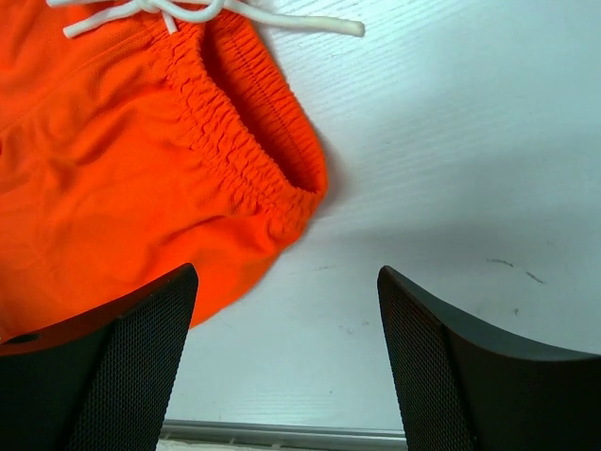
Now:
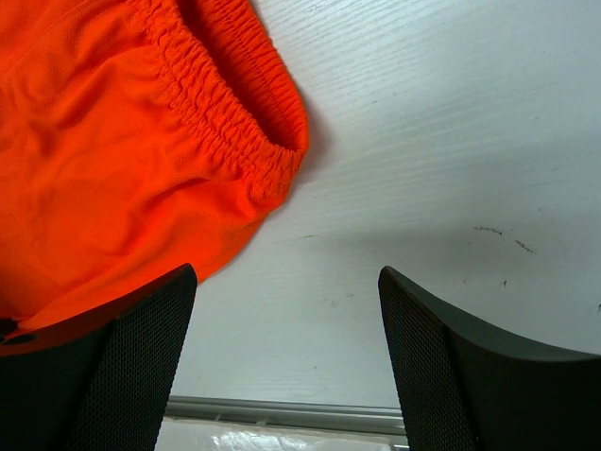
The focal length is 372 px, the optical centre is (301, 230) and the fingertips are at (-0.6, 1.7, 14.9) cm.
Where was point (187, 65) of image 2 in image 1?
[210, 112]
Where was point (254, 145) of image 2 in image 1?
[276, 187]
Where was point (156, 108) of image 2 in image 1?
[177, 148]
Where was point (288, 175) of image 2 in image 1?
[307, 214]
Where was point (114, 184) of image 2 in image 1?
[133, 219]
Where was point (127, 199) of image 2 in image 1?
[145, 233]
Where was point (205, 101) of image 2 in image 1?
[227, 145]
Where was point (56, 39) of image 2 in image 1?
[78, 84]
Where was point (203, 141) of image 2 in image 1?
[224, 180]
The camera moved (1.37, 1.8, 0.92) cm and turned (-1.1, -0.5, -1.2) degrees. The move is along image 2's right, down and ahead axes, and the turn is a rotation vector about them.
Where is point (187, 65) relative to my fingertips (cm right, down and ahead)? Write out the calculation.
In image 1: (210, 112)
Lens distortion: small
With the camera's turn undone = (210, 112) rotated by (1.1, 0.5, 1.2) degrees = (215, 102)
Shift in y = 102 − 65 = 37 px
Pixels from centre = 102 − 230 = -128 px
Depth = (focal length × move down − pixels from centre × move ahead) / shift = (372 × 1.8 − (-128) × 0.92) / 37 = (669.6 − (-117.76)) / 37 = 787.36 / 37 = 21.3 cm
Right of the camera ≈ -6.6 cm
Down from the camera ≈ -9.6 cm
Offset = (right, down, depth) − fingertips = (-6.6, -9.6, 21.3) − (-0.6, 1.7, 14.9) = (-6.0, -11.3, 6.4) cm
Between the fingers? no
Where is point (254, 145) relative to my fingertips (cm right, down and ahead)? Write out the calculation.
In image 1: (276, 187)
Lens distortion: small
With the camera's turn undone = (276, 187) rotated by (1.1, 0.5, 1.2) degrees = (280, 179)
Shift in y = 179 − 145 = 34 px
Pixels from centre = 179 − 230 = -51 px
Depth = (focal length × move down − pixels from centre × move ahead) / shift = (372 × 1.8 − (-51) × 0.92) / 34 = (669.6 − (-46.92)) / 34 = 716.52 / 34 = 21.1 cm
Right of the camera = (x − centre x) × depth / focal length = (254 − 301) × 21.1 / 372 = -2.7 cm
Down from the camera = (y − centre y) × depth / focal length = (145 − 230) × 21.1 / 372 = -4.8 cm
Offset = (right, down, depth) − fingertips = (-2.7, -4.8, 21.1) − (-0.6, 1.7, 14.9) = (-2.1, -6.5, 6.2) cm
Between the fingers? no
